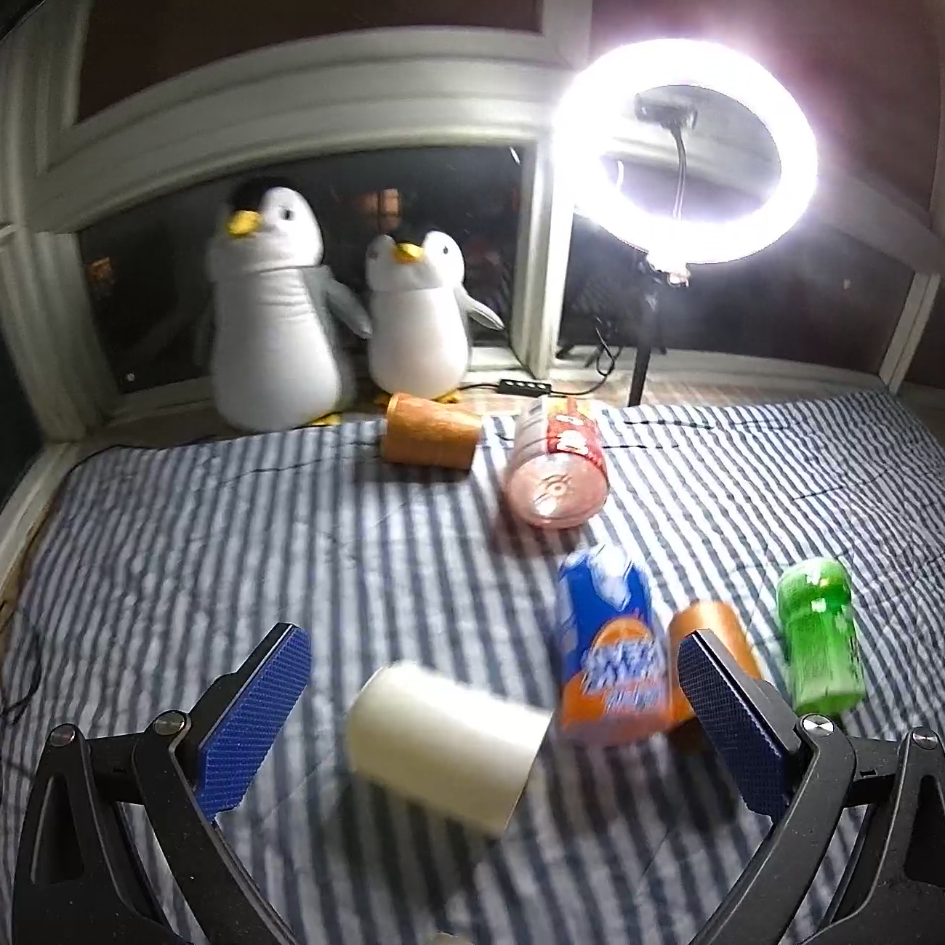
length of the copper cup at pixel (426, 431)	0.08 meters
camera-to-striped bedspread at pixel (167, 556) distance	0.33 meters
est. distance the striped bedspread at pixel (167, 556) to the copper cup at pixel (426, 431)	0.27 meters
